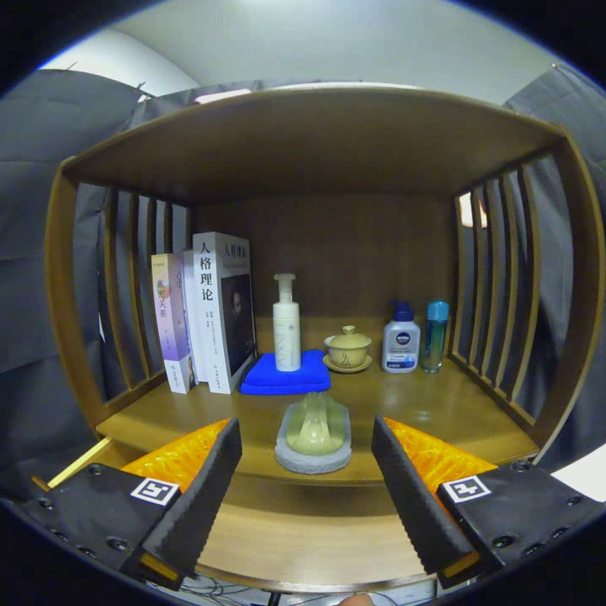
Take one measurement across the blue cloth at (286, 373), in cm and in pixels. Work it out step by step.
True size ≈ 12.8 cm
Edges: (246, 376), (328, 370)
Size in pixels = √((328 - 246)² + (376 - 370)²) = 82 px
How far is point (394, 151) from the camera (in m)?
0.277
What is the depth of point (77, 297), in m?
0.643
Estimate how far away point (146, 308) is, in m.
0.396
